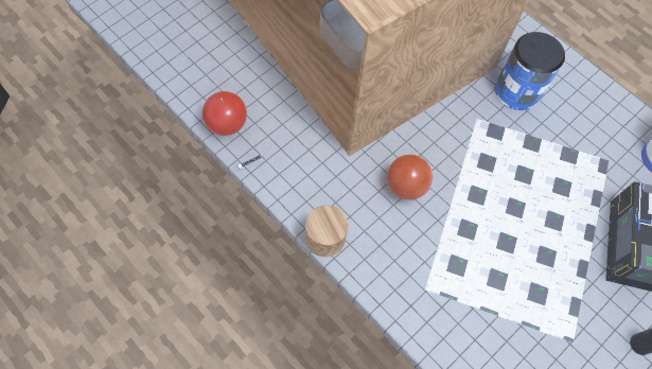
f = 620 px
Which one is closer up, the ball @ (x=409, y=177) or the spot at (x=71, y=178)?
ball @ (x=409, y=177)
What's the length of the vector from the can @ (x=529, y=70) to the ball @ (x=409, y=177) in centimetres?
23.8
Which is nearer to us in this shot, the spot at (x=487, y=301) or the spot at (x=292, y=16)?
spot at (x=487, y=301)
